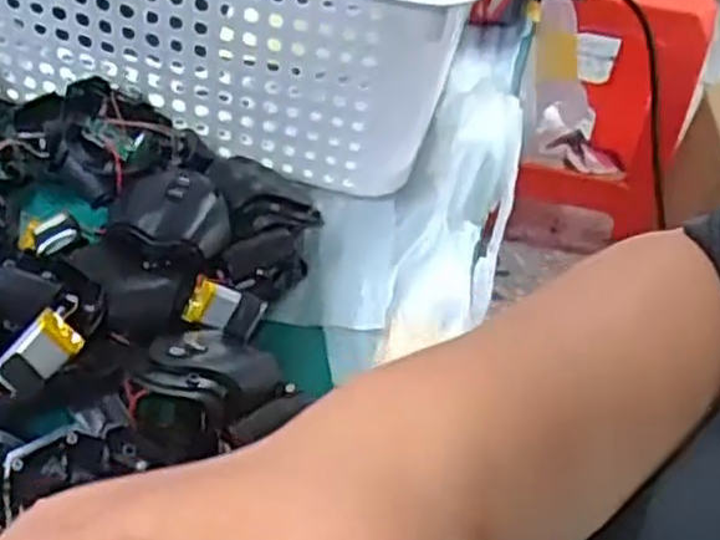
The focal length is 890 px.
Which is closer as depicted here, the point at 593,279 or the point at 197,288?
the point at 593,279

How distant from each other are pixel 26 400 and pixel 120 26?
0.663 feet

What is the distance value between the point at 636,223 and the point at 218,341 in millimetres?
1501

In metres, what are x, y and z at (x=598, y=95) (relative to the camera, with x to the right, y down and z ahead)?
(0.489, -0.364, 1.900)

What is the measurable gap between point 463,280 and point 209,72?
0.535 feet

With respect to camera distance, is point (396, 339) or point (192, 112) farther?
point (192, 112)

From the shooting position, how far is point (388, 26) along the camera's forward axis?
39.8 centimetres

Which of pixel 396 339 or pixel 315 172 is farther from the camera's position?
pixel 315 172

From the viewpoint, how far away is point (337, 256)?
45.0 centimetres

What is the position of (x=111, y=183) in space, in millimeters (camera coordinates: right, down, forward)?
(-115, -40, 401)

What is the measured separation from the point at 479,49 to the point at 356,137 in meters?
0.209

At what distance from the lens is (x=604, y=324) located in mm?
286

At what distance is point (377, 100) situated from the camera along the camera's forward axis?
0.436 m

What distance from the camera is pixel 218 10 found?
0.404m

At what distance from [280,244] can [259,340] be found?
50 mm

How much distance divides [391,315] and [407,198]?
0.081 metres

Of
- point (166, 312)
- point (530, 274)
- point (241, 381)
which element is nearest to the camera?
point (241, 381)

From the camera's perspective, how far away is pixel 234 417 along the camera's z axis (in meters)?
0.342

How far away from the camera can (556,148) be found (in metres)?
1.968

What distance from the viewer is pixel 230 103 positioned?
44.8 centimetres

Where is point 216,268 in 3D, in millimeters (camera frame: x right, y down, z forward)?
(-64, -1, 393)

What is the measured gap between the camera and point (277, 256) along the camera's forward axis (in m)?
0.411

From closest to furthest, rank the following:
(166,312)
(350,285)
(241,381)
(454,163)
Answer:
(241,381), (166,312), (350,285), (454,163)
